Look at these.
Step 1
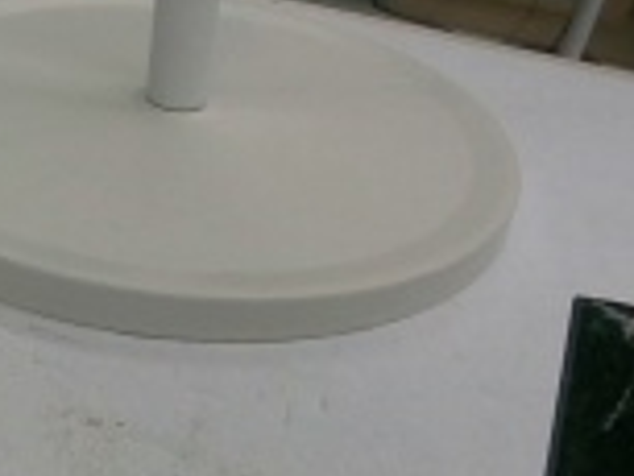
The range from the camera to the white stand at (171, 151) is 252 mm.
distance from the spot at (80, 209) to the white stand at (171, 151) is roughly 42 mm
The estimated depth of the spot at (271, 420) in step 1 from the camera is 185 mm.
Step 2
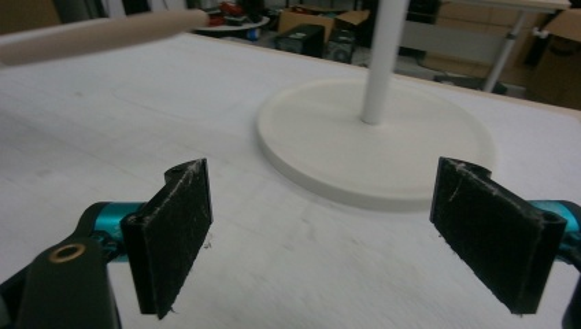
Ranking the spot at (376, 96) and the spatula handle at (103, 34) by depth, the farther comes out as the spot at (376, 96).
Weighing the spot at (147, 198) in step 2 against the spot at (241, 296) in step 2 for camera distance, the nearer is the spot at (241, 296) in step 2.
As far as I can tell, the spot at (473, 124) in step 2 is 275 mm from the camera.
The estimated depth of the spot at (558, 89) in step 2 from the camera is 1784 mm.
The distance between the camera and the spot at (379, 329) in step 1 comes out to 220 mm.
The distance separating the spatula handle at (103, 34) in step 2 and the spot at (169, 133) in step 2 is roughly 105 mm.
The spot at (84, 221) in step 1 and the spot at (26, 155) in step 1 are 36 mm apart.
